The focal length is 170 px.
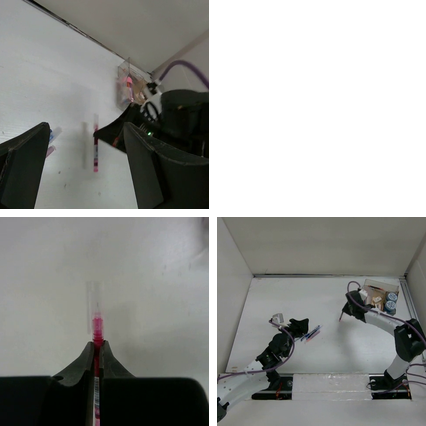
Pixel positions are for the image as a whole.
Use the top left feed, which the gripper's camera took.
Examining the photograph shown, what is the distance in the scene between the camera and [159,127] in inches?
10.99

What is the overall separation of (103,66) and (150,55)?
343mm

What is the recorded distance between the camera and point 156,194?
0.075 metres

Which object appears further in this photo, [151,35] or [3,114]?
[151,35]

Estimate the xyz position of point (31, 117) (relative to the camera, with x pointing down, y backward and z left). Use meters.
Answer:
(0.027, -0.333, 0.148)

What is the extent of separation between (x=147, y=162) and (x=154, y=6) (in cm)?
70.7

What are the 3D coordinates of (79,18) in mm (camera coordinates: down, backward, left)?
(-321, -628, 92)

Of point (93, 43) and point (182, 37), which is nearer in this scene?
point (93, 43)

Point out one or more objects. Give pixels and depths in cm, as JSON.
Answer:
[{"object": "red pen", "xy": [95, 150], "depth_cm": 41.2}]

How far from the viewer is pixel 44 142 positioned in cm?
12.9

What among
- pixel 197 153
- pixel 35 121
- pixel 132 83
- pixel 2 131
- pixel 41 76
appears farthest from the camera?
pixel 132 83

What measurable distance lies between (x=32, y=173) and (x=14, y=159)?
0.030m

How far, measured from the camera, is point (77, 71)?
0.515m

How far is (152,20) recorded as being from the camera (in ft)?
2.301

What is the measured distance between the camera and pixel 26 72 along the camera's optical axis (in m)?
0.378

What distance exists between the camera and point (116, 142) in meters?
0.318

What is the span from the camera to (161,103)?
0.813 ft

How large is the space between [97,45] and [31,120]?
1.514ft
